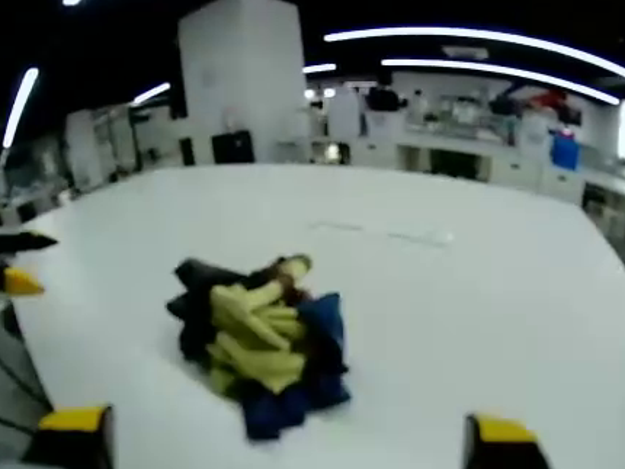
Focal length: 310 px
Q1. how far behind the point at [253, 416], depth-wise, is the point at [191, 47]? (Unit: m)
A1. 2.59 m

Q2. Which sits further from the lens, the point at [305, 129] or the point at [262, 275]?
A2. The point at [305, 129]

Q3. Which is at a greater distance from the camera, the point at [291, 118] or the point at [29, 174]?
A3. The point at [29, 174]

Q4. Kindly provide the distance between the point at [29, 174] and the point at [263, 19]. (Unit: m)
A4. 4.54 m

